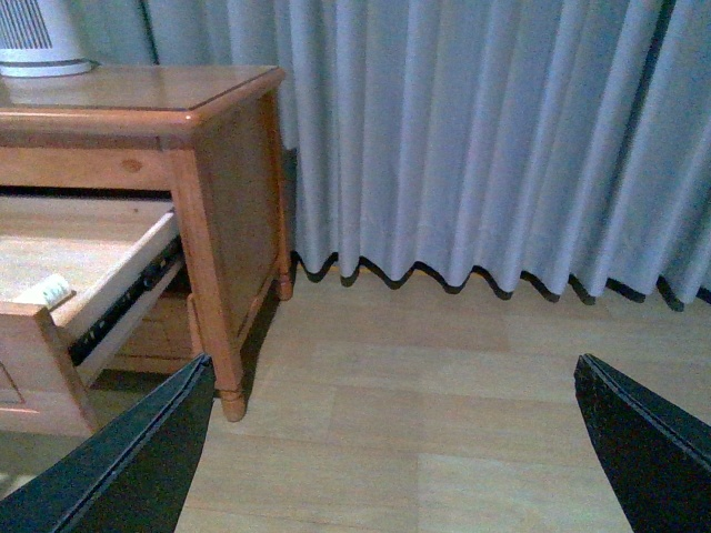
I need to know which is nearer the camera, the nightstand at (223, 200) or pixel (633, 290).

The nightstand at (223, 200).

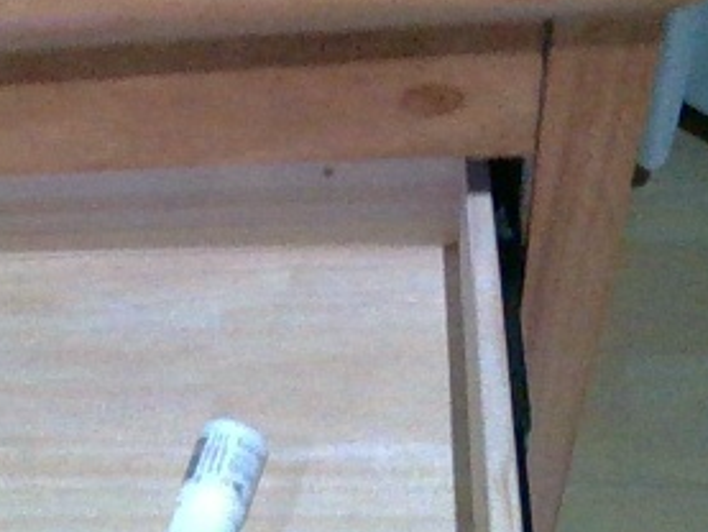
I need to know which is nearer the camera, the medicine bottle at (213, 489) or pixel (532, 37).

Pixel (532, 37).

